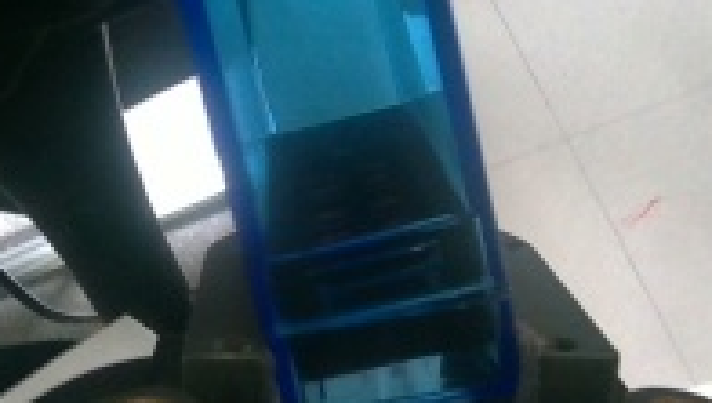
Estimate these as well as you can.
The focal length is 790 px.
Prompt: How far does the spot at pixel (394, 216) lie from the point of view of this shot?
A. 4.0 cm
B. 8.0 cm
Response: B

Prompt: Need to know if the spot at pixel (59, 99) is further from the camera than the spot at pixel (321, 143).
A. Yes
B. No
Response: A

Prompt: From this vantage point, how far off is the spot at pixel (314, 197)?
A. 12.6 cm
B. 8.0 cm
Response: B

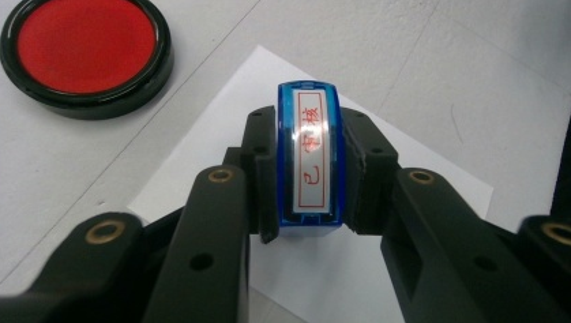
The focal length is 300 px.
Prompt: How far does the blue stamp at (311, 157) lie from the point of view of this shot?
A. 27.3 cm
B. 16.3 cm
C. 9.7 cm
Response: C

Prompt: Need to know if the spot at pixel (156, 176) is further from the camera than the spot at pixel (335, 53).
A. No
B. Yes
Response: A

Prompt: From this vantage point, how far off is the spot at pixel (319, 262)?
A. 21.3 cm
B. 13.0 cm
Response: B

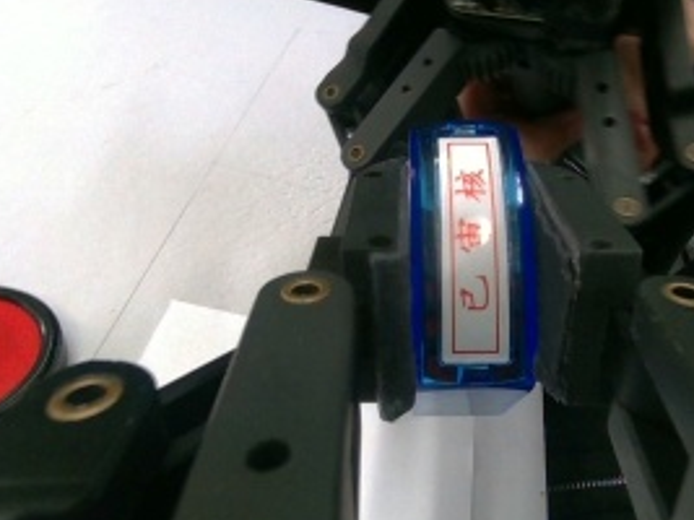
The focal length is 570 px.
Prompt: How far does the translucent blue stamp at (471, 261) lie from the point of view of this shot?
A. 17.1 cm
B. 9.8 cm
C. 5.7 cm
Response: B

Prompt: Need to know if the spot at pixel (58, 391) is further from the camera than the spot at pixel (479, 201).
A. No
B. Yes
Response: A

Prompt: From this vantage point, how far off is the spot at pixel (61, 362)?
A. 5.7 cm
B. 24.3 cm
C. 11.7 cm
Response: B

